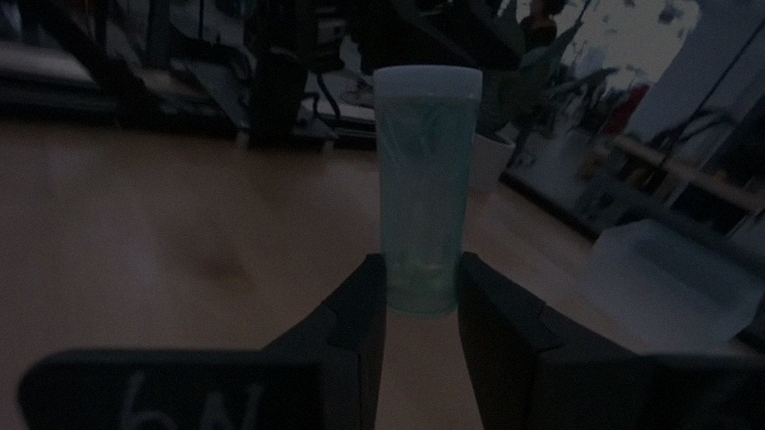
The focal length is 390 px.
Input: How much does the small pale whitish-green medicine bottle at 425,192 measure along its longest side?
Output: 6.3 centimetres
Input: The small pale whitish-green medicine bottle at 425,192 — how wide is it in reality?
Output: 2.3 centimetres
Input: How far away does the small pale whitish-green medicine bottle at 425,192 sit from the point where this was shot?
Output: 9.8 centimetres
